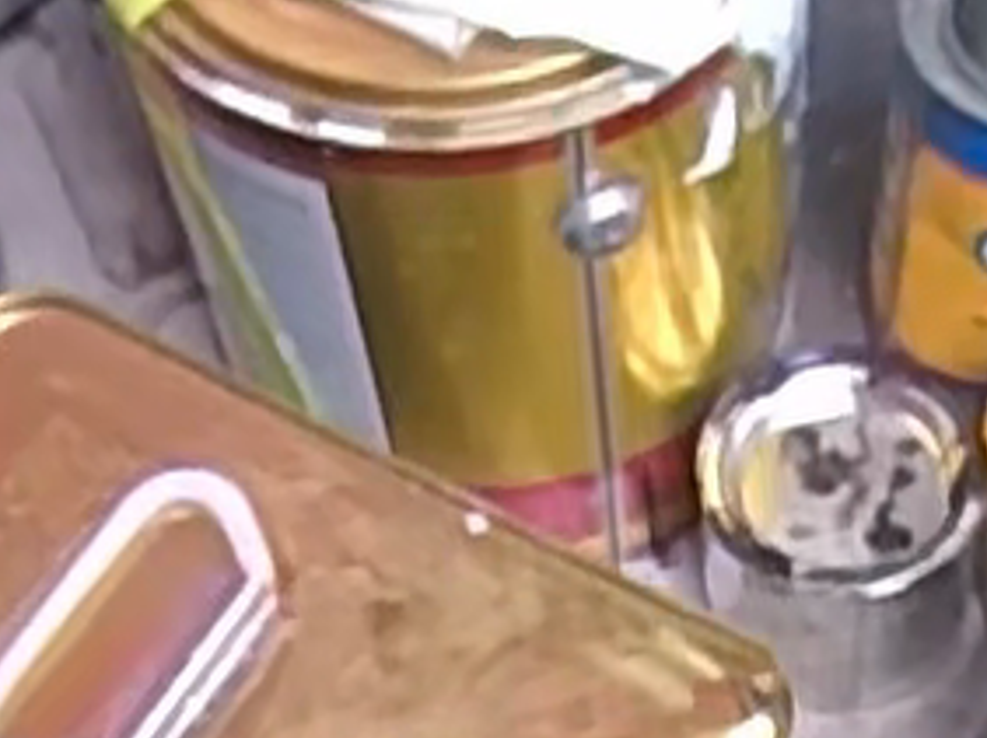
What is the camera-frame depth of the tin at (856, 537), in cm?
64.7
